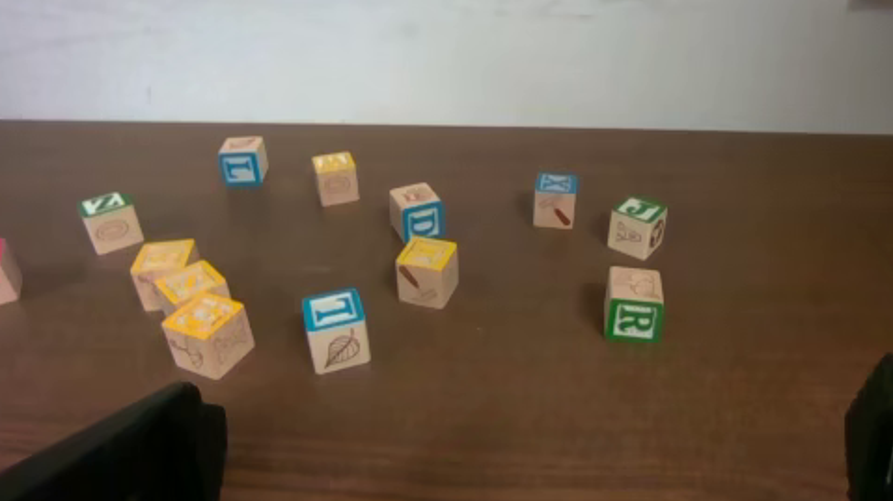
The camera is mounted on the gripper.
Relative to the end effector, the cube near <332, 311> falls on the left.
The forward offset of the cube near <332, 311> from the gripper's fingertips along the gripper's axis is 7.8 in.
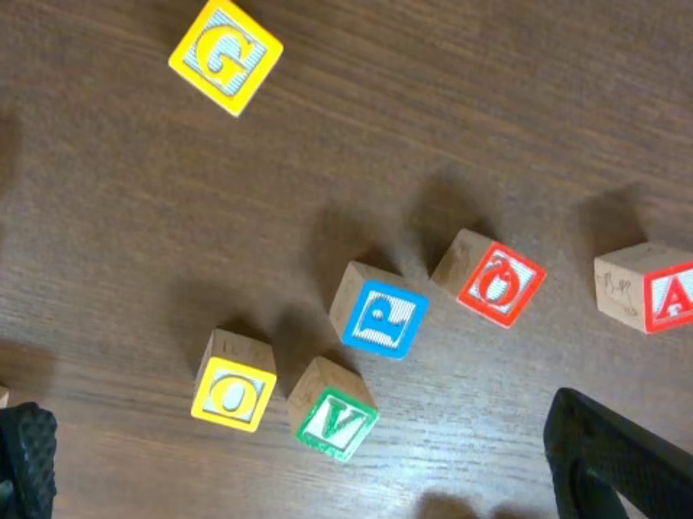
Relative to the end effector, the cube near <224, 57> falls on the left.
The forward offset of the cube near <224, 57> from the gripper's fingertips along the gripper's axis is 4.4 in.
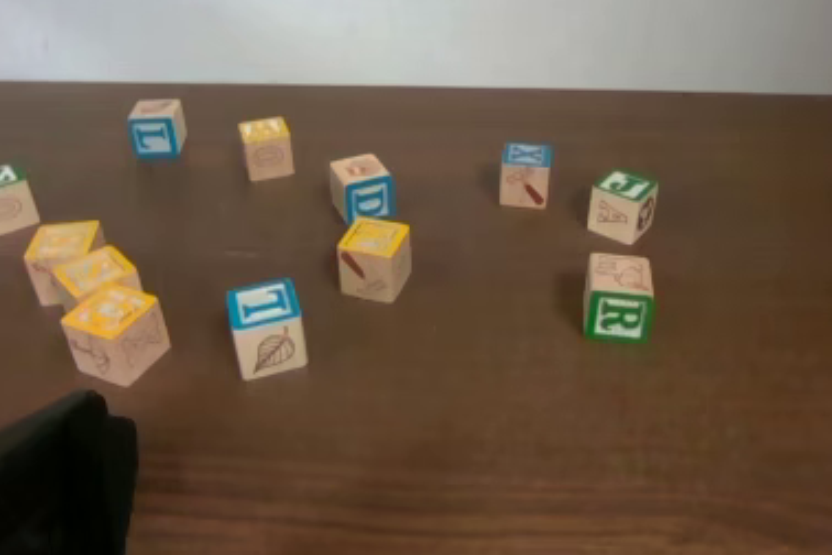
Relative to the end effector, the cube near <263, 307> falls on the left.
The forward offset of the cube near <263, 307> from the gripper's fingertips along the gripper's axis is 7.7 in.
